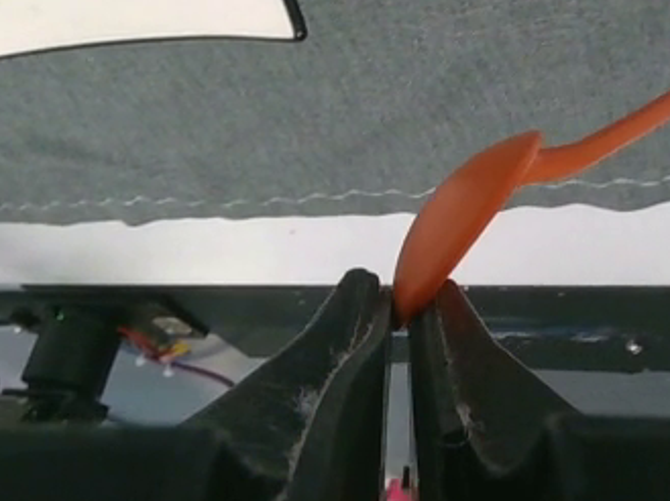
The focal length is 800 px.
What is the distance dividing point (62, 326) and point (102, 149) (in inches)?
11.28

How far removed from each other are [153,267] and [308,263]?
12.5 cm

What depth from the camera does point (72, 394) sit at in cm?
65.8

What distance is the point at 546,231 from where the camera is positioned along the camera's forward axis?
40.1cm

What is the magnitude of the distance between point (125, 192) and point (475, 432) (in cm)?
41.5

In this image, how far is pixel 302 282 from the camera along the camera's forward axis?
533 mm

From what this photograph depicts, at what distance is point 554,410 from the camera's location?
7.8 cm

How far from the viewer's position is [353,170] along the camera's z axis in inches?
15.23

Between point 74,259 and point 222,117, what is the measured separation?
261mm

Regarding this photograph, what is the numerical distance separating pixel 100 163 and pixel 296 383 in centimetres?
37.4

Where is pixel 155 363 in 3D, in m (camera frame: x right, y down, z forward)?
(-0.161, 0.101, 0.760)

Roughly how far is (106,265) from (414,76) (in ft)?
1.114

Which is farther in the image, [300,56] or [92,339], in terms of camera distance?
[92,339]

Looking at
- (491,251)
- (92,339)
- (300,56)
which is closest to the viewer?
(300,56)

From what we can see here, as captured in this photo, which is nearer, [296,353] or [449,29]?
[296,353]

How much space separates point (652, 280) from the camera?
0.426 m

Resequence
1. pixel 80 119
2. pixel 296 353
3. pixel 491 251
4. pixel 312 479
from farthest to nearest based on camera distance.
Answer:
pixel 491 251 → pixel 80 119 → pixel 296 353 → pixel 312 479

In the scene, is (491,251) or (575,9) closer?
(575,9)

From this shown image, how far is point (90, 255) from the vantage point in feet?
1.870

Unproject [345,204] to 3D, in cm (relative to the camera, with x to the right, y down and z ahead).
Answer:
(0.6, -2.4, 41.9)

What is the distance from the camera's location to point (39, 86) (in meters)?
0.380

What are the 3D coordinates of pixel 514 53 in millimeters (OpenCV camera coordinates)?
(66, -72, 285)

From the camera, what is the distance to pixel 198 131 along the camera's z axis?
0.386 meters
